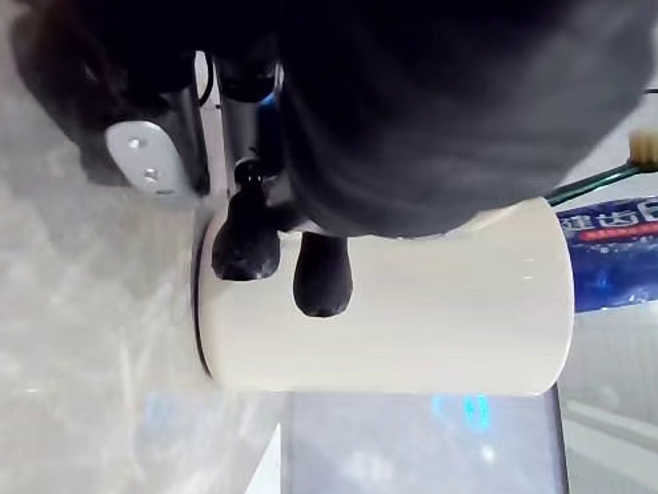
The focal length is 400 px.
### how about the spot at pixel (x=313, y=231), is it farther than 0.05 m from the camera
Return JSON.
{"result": true}

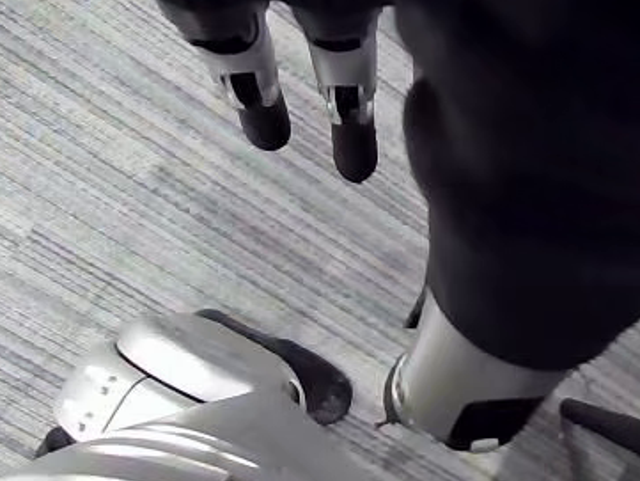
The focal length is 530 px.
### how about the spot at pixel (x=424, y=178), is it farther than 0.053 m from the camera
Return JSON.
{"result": true}

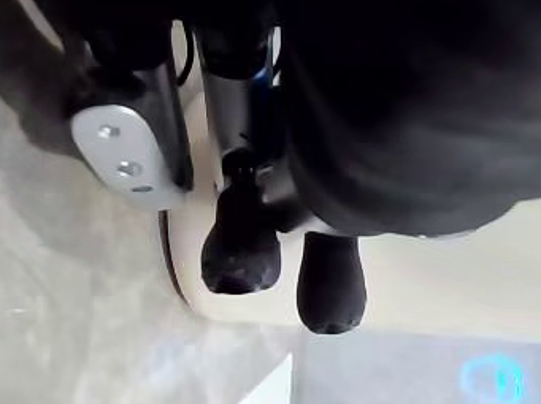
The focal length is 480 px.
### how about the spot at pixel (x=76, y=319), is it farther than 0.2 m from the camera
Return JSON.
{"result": false}

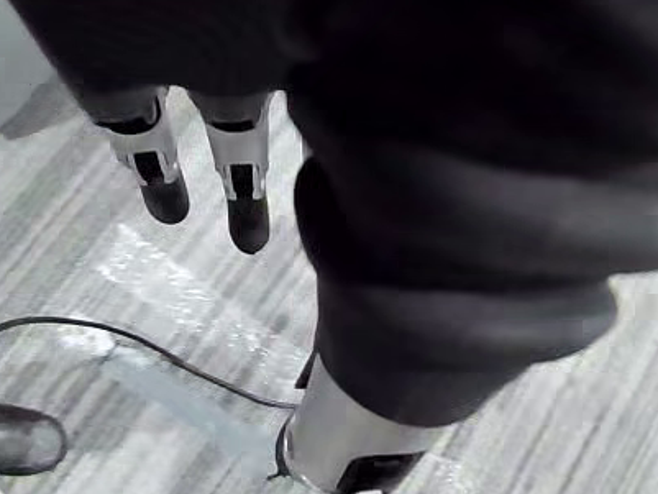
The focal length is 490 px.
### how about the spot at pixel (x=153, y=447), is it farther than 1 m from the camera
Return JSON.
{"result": false}

